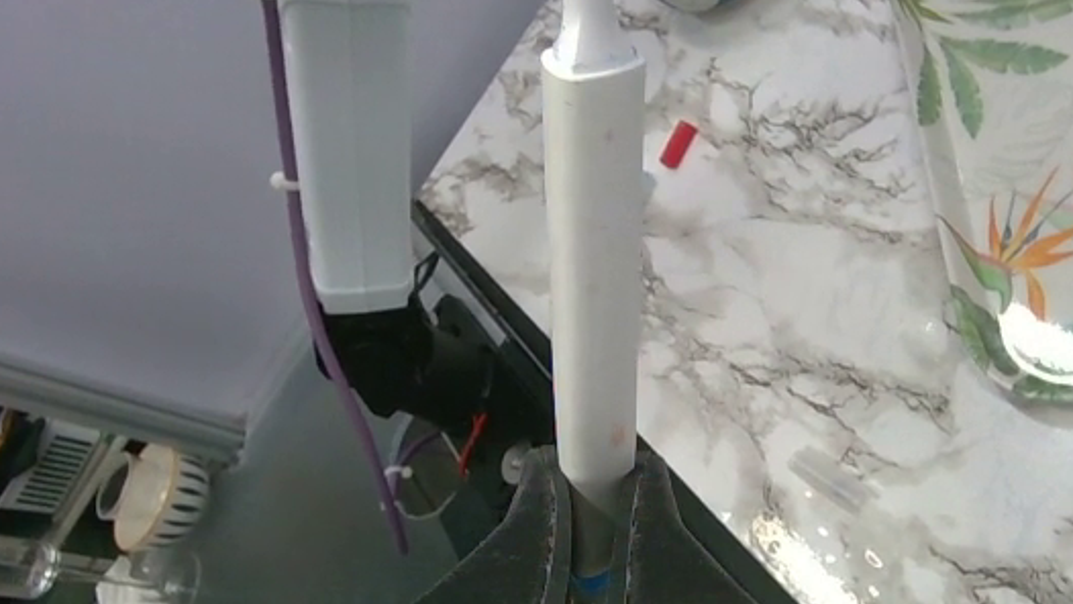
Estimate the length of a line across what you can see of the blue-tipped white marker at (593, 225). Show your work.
Real size ≈ 1.2 cm
Opposite edges: (550, 227), (642, 224)
Apparent size = sqrt((642 - 550)^2 + (227 - 224)^2) = 92 px
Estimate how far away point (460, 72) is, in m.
0.741
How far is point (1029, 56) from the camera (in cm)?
39.1
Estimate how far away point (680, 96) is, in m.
0.555
